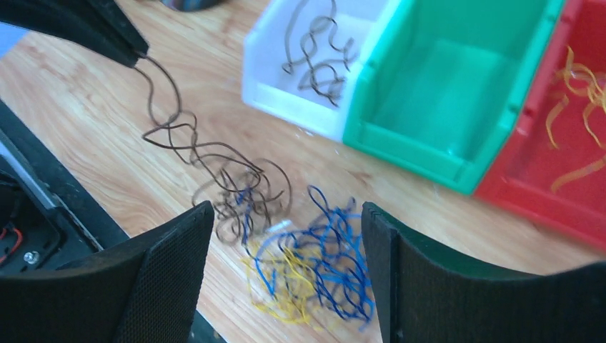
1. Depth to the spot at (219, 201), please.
Roughly 33.3 centimeters
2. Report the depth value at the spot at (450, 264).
Roughly 7.5 centimeters
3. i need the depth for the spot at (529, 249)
Roughly 25.9 centimeters
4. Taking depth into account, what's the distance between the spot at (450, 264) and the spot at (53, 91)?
Roughly 56.5 centimeters
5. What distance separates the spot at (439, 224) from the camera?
Roughly 28.0 centimeters
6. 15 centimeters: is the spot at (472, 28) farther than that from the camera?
Yes
